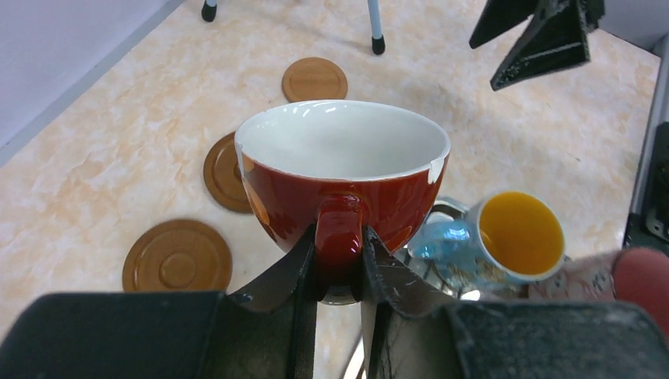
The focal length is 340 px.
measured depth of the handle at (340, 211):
0.128 m
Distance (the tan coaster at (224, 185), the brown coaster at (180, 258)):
0.094 m
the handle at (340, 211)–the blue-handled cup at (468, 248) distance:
0.221 m
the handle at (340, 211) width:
0.015 m
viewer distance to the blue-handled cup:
0.310 m
